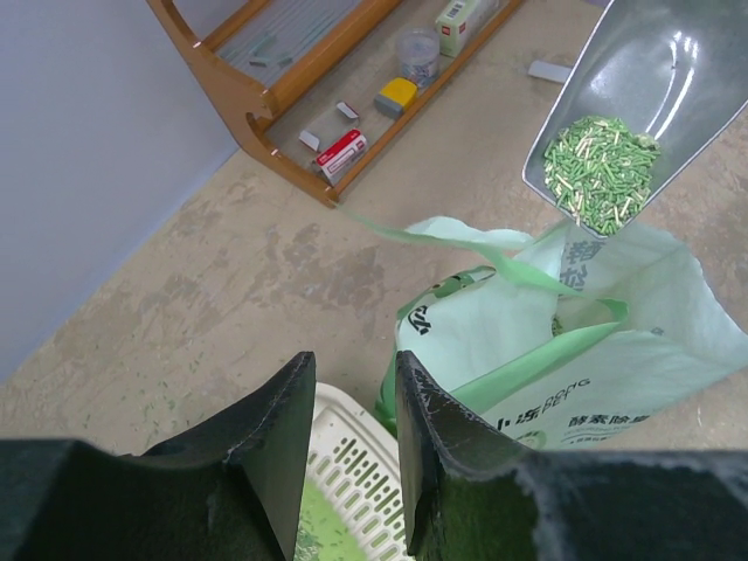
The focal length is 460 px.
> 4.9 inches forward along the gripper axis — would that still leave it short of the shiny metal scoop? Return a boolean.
true
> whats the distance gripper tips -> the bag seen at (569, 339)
3.9 inches
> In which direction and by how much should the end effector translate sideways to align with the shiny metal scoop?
right by 6.2 inches
